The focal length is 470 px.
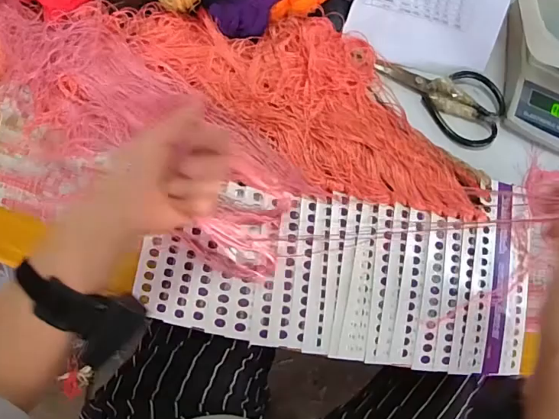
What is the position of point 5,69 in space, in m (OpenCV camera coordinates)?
(-0.373, -0.176, 0.540)

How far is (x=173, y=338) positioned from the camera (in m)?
0.585

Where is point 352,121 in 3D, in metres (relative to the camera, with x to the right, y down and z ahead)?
(0.088, -0.105, 0.558)

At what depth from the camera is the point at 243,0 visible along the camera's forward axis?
20.07 inches

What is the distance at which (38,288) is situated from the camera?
1.072ft

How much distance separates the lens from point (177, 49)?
0.535 metres

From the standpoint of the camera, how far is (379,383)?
0.661 metres

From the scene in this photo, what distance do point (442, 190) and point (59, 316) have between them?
0.432 metres

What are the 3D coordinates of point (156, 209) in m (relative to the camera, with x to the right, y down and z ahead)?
(-0.098, 0.002, 0.372)

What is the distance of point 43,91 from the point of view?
0.533m

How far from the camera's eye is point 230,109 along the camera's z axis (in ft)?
1.804

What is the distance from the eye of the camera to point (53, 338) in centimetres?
33.1

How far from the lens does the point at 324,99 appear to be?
1.830 ft
